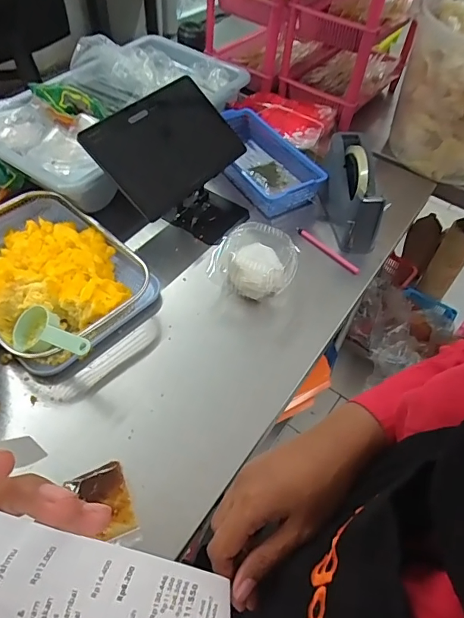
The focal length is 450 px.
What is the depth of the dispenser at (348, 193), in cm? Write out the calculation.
Endpoints: (334, 133), (369, 252)
Physical span ≈ 21.9 cm
Apparent span = √((369 − 334)² + (252 − 133)²) = 124 px
Distance = focal length × physical span / apparent span = 450 × 21.9 / 124 = 79.5 cm
